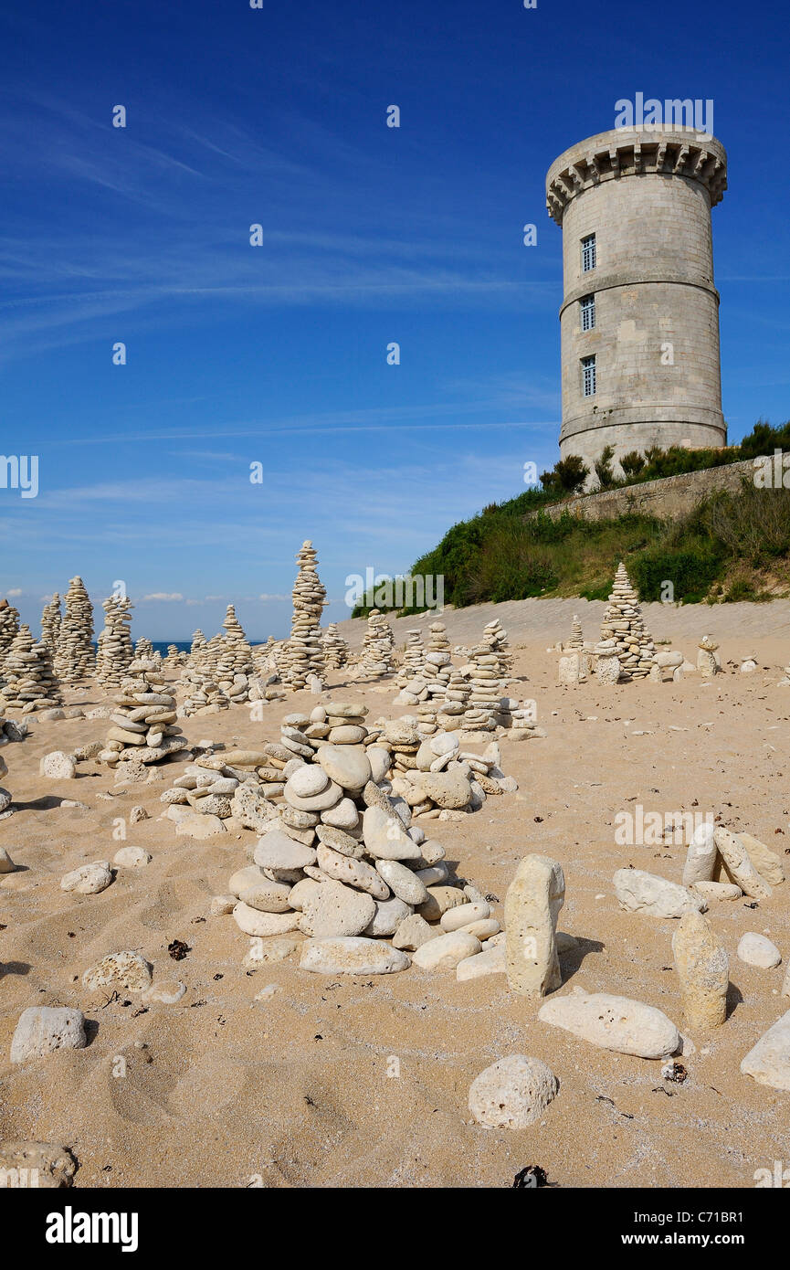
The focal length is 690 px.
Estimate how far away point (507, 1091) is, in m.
2.730
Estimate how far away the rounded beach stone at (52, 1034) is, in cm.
313.1
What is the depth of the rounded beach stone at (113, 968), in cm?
373.6
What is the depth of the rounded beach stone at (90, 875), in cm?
490.6
